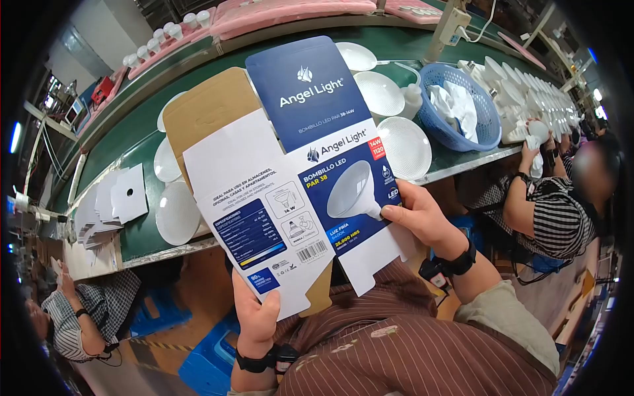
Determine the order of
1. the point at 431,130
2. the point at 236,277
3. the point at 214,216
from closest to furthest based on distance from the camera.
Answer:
the point at 214,216, the point at 236,277, the point at 431,130

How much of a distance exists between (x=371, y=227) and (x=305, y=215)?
91 millimetres

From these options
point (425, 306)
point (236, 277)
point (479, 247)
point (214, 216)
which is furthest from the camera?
point (479, 247)

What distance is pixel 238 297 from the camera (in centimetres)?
22.6

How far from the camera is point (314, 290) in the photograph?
258 mm

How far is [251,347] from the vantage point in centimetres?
22.7

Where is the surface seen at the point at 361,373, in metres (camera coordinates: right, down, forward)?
(0.049, 0.190, 0.164)

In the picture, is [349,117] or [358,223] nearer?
[349,117]

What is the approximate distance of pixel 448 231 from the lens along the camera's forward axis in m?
0.245

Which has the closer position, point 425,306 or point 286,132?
point 286,132

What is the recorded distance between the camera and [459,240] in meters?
0.250

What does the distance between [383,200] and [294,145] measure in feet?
0.451

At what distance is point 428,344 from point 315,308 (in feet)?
0.540

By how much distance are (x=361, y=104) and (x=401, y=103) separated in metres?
0.183

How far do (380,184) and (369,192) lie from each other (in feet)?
0.069

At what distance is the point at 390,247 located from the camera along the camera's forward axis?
0.275 m

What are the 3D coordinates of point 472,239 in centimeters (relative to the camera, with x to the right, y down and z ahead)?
(70.6, 16.4, 71.9)

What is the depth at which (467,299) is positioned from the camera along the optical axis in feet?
0.880

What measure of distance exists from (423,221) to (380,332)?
16.2 cm

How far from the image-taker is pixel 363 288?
0.882 feet

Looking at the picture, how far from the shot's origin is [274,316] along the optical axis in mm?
216

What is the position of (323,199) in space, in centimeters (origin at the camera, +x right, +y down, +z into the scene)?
(0.6, -0.5, 23.6)

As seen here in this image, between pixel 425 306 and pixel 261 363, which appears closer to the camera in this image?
pixel 261 363
